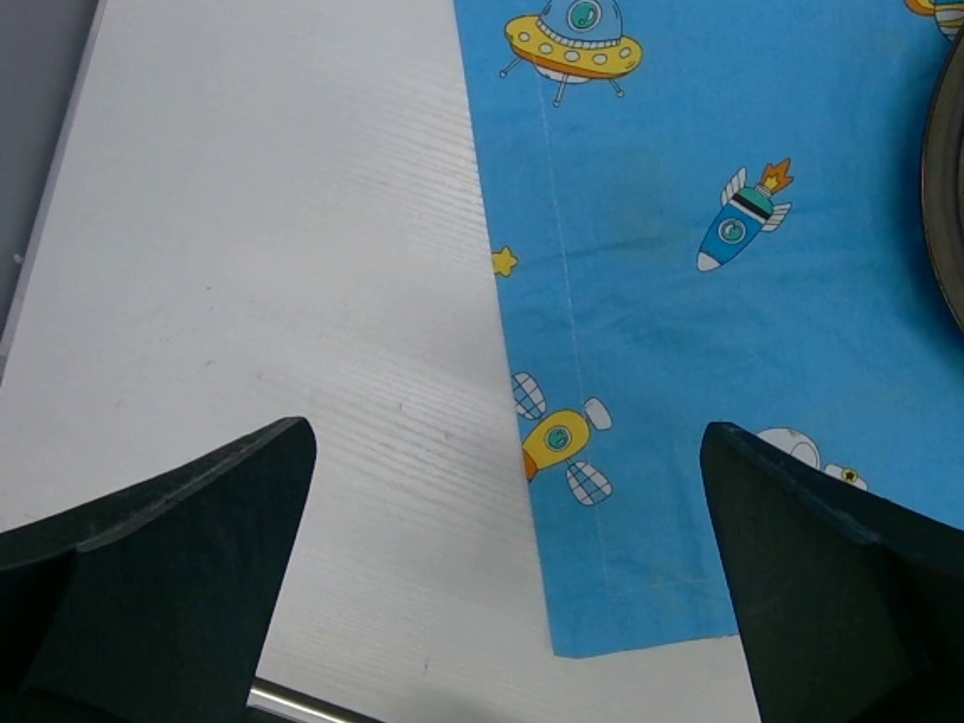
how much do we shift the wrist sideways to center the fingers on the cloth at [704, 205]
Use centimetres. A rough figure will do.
right: 8 centimetres
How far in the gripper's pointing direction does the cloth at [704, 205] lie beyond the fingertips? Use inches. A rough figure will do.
6 inches
